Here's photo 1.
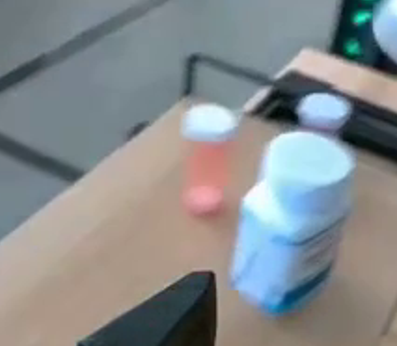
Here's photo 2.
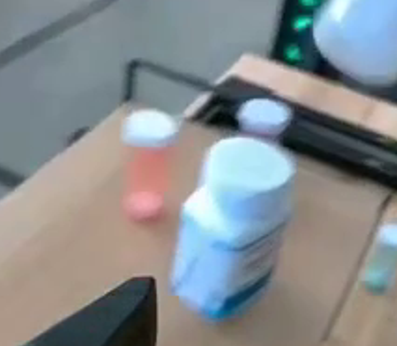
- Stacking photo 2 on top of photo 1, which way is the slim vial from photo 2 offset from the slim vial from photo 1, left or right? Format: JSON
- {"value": "left"}
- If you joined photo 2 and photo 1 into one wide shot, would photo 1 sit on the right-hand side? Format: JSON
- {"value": "no"}
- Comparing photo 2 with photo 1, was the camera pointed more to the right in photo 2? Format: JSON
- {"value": "yes"}
